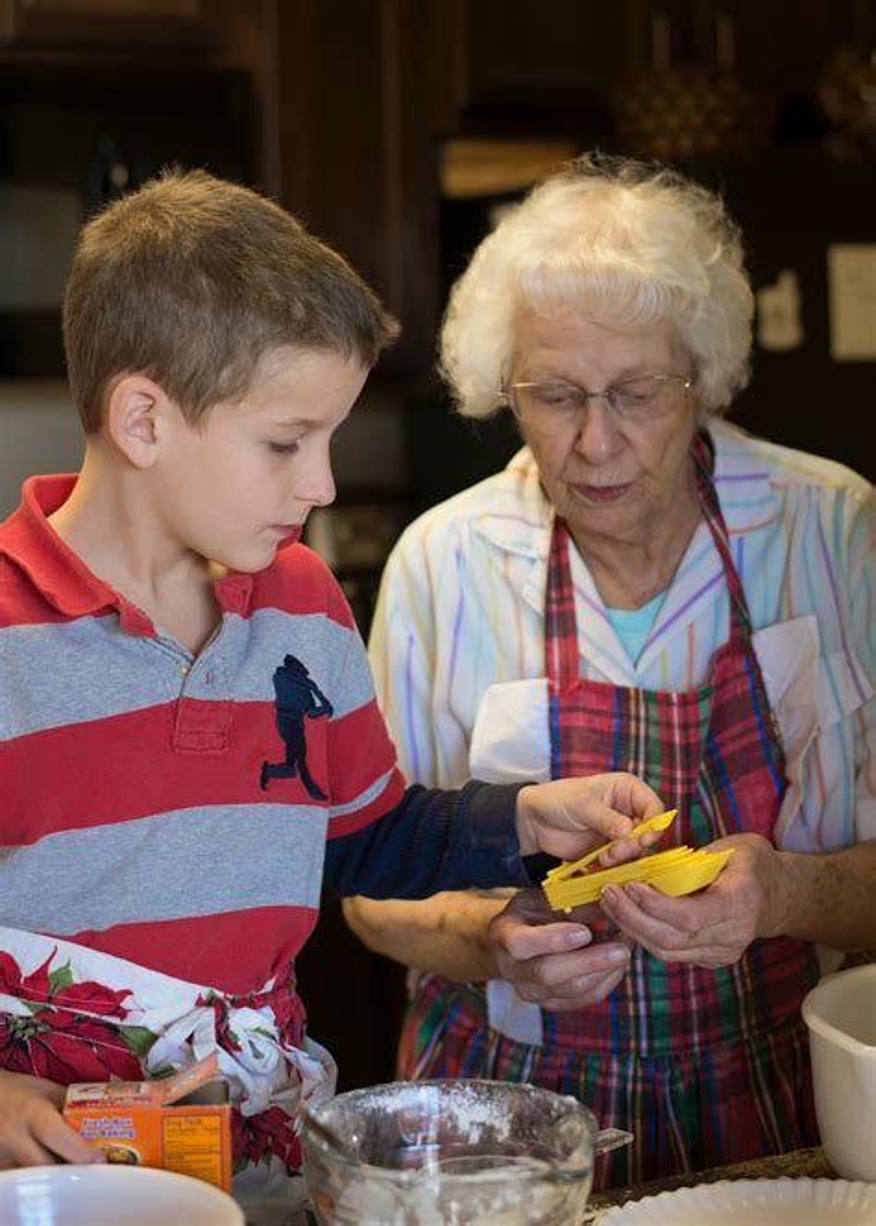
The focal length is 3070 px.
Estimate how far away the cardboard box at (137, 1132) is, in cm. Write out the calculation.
Opposite edges: (65, 1118), (231, 1143)
Actual size ≈ 8.0 cm
Size in pixels = √((231 − 65)² + (1143 − 1118)²) = 168 px
Distance from the camera = focal length × actual size / size in pixels = 3070 × 8.0 / 168 = 146.2 cm
